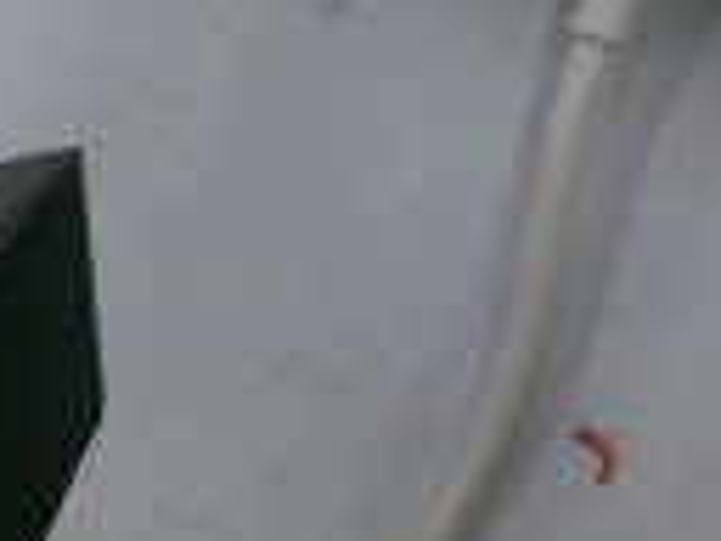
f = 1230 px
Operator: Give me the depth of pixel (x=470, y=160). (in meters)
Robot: Approximately 0.221 meters.
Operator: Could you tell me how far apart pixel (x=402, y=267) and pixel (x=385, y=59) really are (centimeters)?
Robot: That's roughly 3.8 centimeters.
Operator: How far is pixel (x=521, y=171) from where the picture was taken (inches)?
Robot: 8.6 inches from the camera.
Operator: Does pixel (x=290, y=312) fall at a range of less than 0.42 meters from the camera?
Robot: Yes
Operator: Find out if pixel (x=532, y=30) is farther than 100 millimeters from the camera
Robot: Yes
